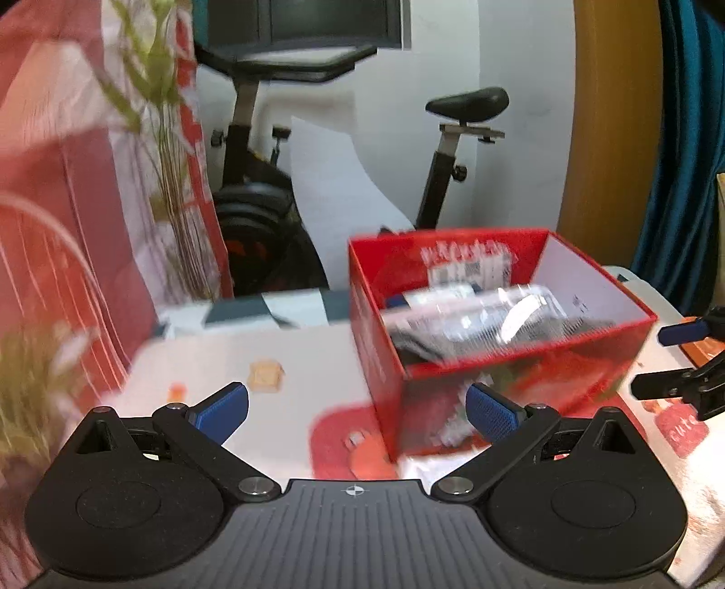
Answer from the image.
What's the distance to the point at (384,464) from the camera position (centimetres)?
29.2

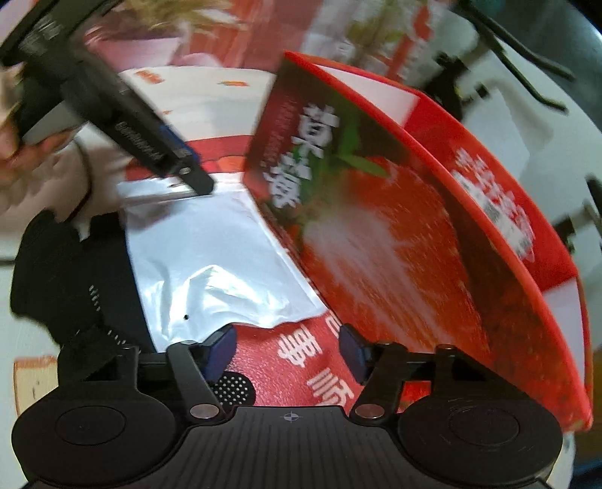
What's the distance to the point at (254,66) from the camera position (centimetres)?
45.5

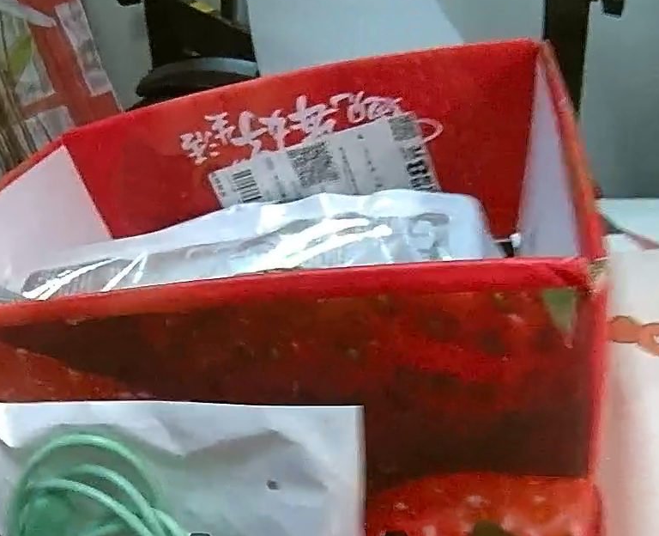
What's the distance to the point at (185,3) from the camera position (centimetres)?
89.4

